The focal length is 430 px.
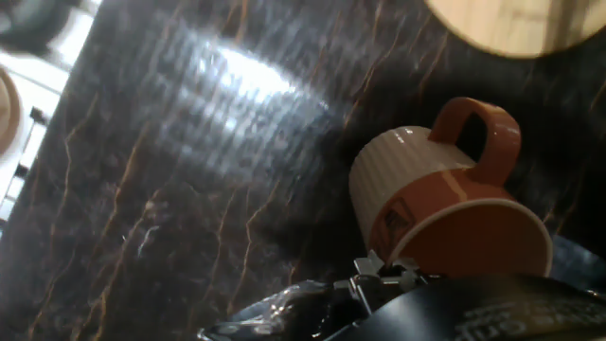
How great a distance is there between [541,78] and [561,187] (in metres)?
0.09

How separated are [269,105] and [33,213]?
0.639 ft

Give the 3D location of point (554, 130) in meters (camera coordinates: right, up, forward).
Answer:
(0.190, 0.033, 0.334)

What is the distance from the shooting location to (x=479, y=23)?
31.6 cm

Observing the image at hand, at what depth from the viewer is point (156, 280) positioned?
334mm

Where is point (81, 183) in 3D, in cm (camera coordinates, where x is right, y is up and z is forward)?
(-17.0, -0.8, 32.1)

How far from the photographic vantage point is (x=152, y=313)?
337mm

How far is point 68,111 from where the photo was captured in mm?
314

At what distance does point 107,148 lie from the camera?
1.046 ft

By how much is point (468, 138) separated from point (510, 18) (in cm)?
9.2

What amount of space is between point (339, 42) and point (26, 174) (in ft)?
0.83

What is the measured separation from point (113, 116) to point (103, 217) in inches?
3.02

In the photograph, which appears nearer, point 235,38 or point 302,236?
point 235,38

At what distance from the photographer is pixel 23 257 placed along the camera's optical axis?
0.33 m

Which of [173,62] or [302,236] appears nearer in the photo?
[173,62]

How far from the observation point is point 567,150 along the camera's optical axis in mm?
337

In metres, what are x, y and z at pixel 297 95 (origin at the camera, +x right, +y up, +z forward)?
(-0.009, 0.058, 0.320)

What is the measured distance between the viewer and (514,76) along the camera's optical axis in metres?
0.33

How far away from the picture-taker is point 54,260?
32.9 centimetres

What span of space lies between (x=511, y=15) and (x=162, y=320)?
13.83 inches
